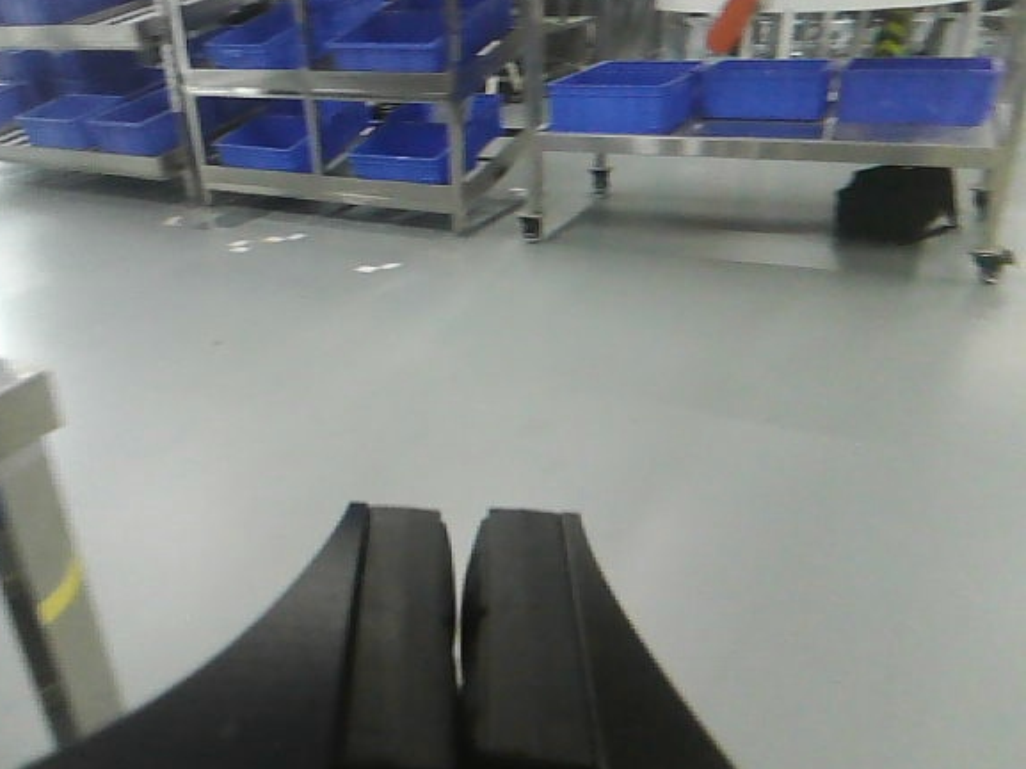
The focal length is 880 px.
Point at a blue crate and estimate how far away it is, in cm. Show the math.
Position in the image: (612, 95)
Opposite edges: (552, 97), (696, 97)
Span in pixels = 696 − 552 = 144 px
Actual span ≈ 45.8 cm
Depth = focal length × actual span / span in pixels = 880 × 45.8 / 144 = 279.9 cm
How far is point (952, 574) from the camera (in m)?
1.429
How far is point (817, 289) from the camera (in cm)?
248.4
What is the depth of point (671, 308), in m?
2.447
